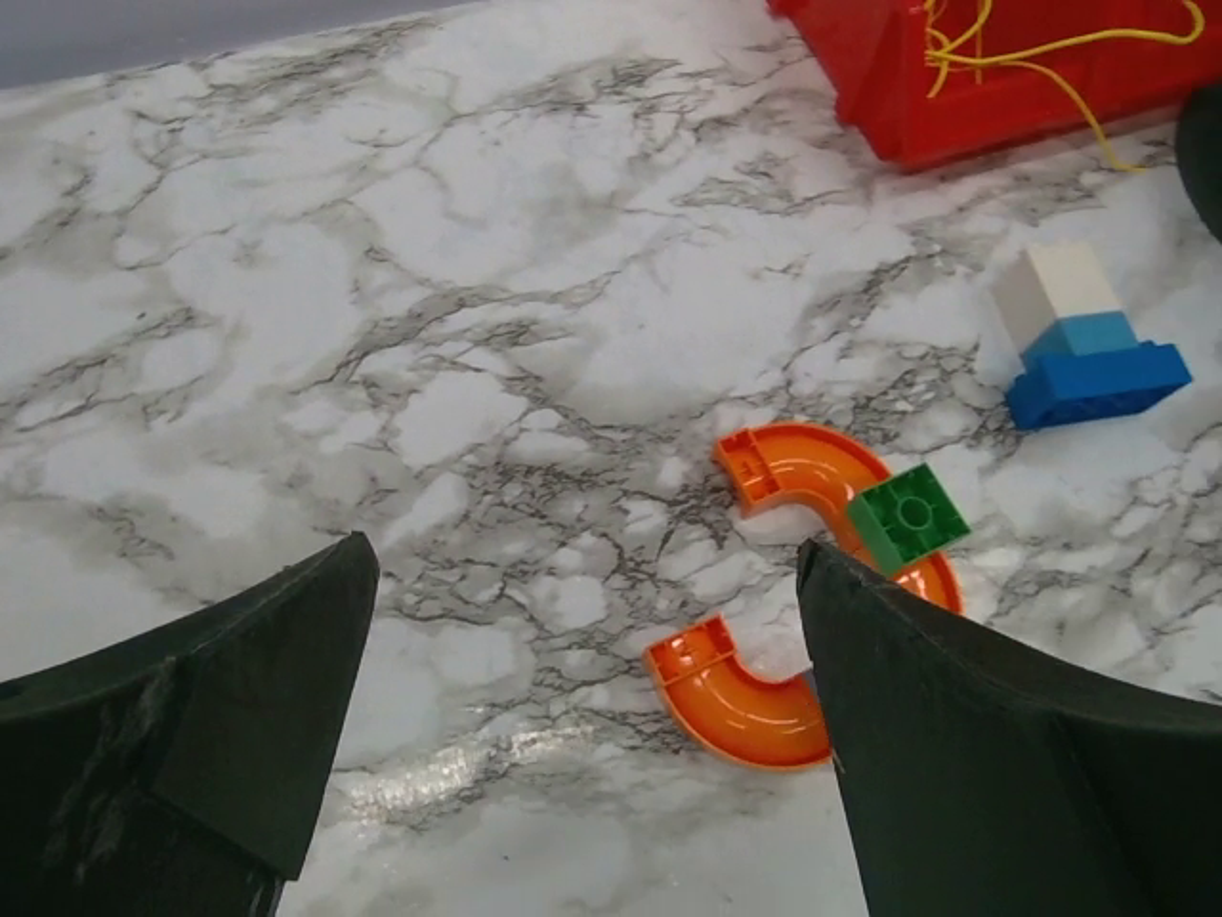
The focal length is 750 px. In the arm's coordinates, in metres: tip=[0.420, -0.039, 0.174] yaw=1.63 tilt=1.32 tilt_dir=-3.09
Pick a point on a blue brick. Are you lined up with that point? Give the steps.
Blue brick: pixel (1117, 383)
Spot straight below the gripper: (581, 686)
Error right in the picture ≈ 0.224 m
Error up in the picture ≈ 0.120 m
Picture right, in the arm's axes = (cos(yaw), sin(yaw)) = (cos(1.63), sin(1.63)) = (-0.059, 0.998)
Picture up, in the arm's axes = (-sin(yaw), cos(yaw)) = (-0.998, -0.059)
Move = error right × picture right + error up × picture up = 0.224 × (-0.059, 0.998) + 0.120 × (-0.998, -0.059) = (-0.133, 0.216) m
Target = tip + move = (0.420, -0.039) + (-0.133, 0.216) = (0.287, 0.177) m
Distance to move = √((-0.133)² + 0.216²) = 0.254 m
Lined up (within 0.02 m)? 0.254 ≥ 0.02, so no
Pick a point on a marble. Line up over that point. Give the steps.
Marble: pixel (440, 285)
Spot straight below the gripper: (581, 686)
Error right in the picture ≈ -0.070 m
Error up in the picture ≈ 0.181 m
Picture right, in the arm's axes = (cos(yaw), sin(yaw)) = (cos(1.63), sin(1.63)) = (-0.059, 0.998)
Picture up, in the arm's axes = (-sin(yaw), cos(yaw)) = (-0.998, -0.059)
Move = error right × picture right + error up × picture up = -0.070 × (-0.059, 0.998) + 0.181 × (-0.998, -0.059) = (-0.177, -0.081) m
Target = tip + move = (0.420, -0.039) + (-0.177, -0.081) = (0.243, -0.120) m
Distance to move = √((-0.177)² + (-0.081)²) = 0.195 m
Lined up already (within 0.02 m)? 0.195 ≥ 0.02, so no
